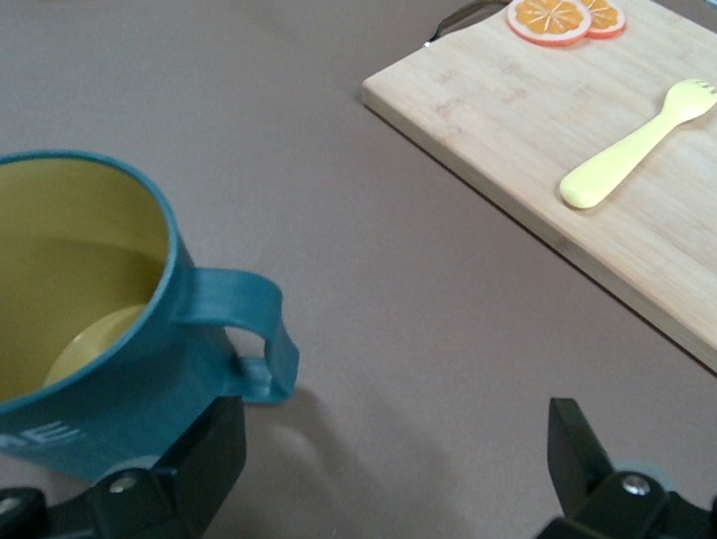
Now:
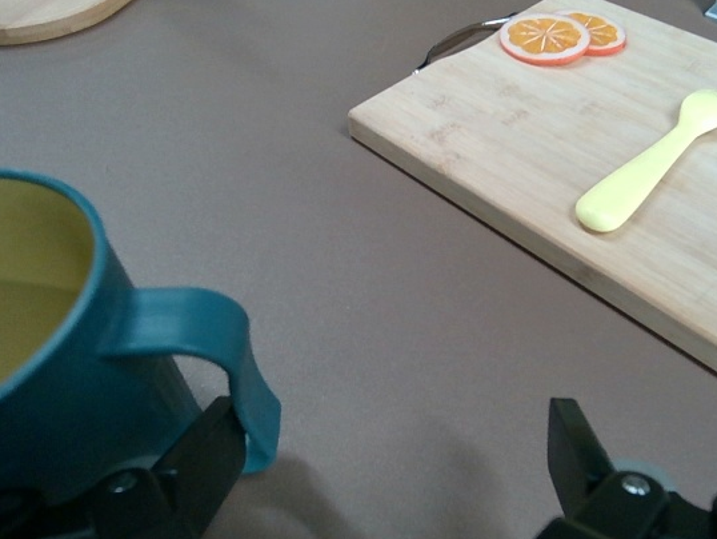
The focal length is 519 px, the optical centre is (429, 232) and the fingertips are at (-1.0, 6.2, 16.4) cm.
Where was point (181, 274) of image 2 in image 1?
[213, 223]
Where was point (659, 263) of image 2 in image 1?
[626, 238]
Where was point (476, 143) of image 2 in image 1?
[477, 119]
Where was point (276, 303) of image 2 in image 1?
[295, 253]
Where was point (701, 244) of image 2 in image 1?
[666, 224]
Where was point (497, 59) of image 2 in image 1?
[503, 36]
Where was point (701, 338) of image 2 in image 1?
[653, 304]
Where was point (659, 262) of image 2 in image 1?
[626, 237]
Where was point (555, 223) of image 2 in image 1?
[540, 198]
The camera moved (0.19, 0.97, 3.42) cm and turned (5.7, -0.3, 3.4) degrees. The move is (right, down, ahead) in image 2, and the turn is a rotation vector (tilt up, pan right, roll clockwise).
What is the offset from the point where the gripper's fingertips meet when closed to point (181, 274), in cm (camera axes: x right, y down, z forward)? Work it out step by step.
Same point in image 1: (213, 223)
Lens distortion: small
With the camera's turn undone = (213, 223) rotated by (-5.7, 0.3, -3.4) degrees = (217, 287)
Parallax in x = 217 - 181 = 36 px
Pixels from centre = 217 - 429 = -212 px
Depth = (focal length * move right - pixels from centre * move ahead) / parallax = (519 * 0.19 - (-212) * 3.42) / 36 = (98.61 - (-725.04)) / 36 = 823.65 / 36 = 22.9 cm
Right of the camera = (x - centre x) * depth / focal length = (181 - 429) * 22.9 / 519 = -10.9 cm
Down from the camera = (y - centre y) * depth / focal length = (274 - 232) * 22.9 / 519 = 1.9 cm
From the fingertips = (right, down, depth) - fingertips = (-10.9, 1.9, 22.9) - (-1.0, 6.2, 16.4) = (-9.9, -4.3, 6.5) cm
Between the fingers? no
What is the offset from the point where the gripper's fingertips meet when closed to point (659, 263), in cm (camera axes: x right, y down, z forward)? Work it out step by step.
Same point in image 1: (626, 238)
Lens distortion: small
With the camera's turn undone = (626, 238) rotated by (-5.7, 0.3, -3.4) degrees = (632, 278)
Parallax in x = 632 - 659 = -27 px
Pixels from centre = 632 - 429 = 203 px
Depth = (focal length * move right - pixels from centre * move ahead) / parallax = (519 * 0.19 - 203 * 3.42) / (-27) = (98.61 - 694.26) / (-27) = -595.65 / (-27) = 22.1 cm
Right of the camera = (x - centre x) * depth / focal length = (659 - 429) * 22.1 / 519 = 9.8 cm
Down from the camera = (y - centre y) * depth / focal length = (263 - 232) * 22.1 / 519 = 1.3 cm
From the fingertips = (right, down, depth) - fingertips = (9.8, 1.3, 22.1) - (-1.0, 6.2, 16.4) = (10.8, -4.9, 5.7) cm
Between the fingers? no
